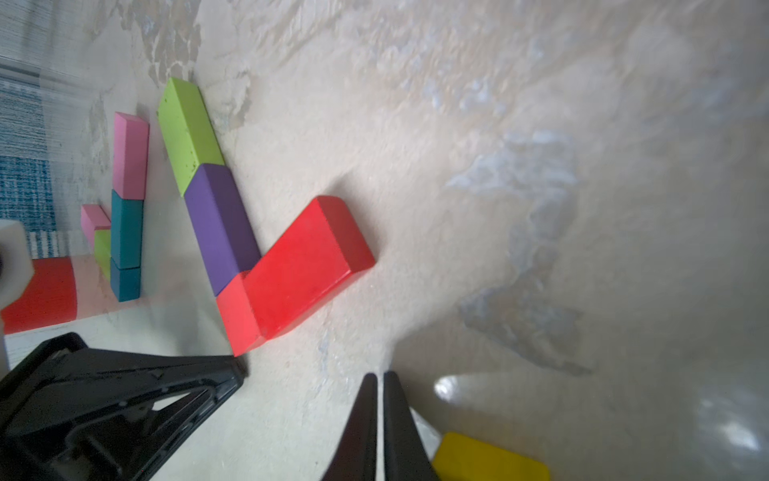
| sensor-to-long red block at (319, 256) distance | 3.8 inches |
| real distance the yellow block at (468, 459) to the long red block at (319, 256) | 2.9 inches |
